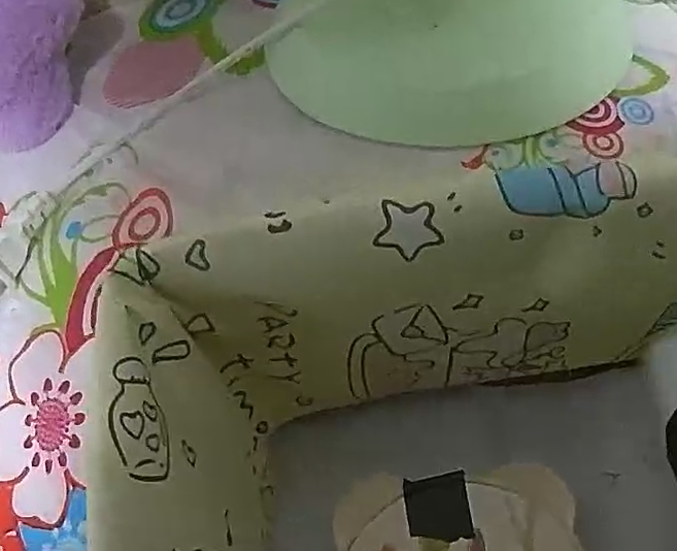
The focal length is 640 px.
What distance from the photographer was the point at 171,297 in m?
0.133

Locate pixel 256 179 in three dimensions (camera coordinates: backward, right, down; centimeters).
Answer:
(-26.2, -3.5, -4.0)

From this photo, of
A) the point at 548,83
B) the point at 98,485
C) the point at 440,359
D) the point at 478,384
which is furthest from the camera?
the point at 548,83

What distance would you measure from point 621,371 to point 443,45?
0.155m

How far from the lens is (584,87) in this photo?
25.2 cm

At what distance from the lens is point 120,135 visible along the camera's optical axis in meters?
0.295

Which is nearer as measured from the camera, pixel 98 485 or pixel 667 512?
pixel 98 485

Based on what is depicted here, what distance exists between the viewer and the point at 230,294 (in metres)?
0.134

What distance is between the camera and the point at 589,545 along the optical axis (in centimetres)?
16.0

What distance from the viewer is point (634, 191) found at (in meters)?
0.115

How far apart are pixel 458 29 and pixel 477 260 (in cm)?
16.9

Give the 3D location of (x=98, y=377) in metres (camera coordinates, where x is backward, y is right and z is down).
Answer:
(-0.116, -0.047, 0.017)

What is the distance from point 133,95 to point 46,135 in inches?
2.00

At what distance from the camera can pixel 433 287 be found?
0.133 meters

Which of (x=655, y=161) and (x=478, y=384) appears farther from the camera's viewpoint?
(x=478, y=384)

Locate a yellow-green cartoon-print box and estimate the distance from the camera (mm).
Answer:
[442,236], 123 mm

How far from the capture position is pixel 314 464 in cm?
18.5

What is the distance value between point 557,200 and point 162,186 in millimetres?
197
